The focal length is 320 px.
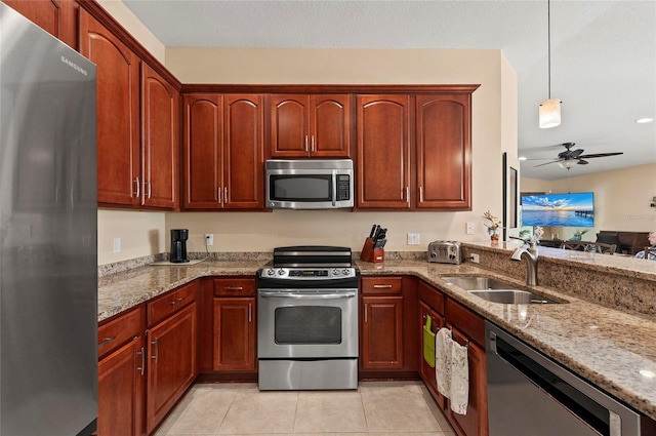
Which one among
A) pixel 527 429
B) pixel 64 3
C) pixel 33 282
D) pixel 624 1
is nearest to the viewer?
pixel 33 282

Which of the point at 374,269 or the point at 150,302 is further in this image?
the point at 374,269

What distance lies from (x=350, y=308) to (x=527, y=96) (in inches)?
141

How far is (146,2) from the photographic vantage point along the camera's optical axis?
2.43 m

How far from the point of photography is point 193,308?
2.29 meters

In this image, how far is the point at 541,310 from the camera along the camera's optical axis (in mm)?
1378

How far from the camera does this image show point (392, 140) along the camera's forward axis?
275 centimetres

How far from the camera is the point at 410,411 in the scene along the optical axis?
2137 millimetres

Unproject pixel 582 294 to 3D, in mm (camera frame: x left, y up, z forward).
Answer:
(-1246, -376, 1589)

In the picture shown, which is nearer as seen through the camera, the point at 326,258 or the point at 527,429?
the point at 527,429

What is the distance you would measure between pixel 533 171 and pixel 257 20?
9171mm

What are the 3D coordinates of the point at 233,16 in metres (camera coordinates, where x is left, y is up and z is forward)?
(0.76, 1.60, 2.59)

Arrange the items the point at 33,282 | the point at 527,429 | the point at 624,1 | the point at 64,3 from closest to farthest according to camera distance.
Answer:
the point at 33,282 < the point at 527,429 < the point at 64,3 < the point at 624,1

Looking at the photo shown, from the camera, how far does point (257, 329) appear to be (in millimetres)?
2414

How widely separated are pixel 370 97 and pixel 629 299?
2.14 meters

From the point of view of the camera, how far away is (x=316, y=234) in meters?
3.05

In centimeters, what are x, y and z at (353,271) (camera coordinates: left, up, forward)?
(-19, -39, 240)

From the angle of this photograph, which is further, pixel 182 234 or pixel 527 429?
pixel 182 234

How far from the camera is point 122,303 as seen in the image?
1.50 metres

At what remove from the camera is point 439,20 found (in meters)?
2.62

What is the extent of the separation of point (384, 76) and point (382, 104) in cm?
50

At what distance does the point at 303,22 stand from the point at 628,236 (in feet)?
32.4

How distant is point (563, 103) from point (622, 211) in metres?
6.67
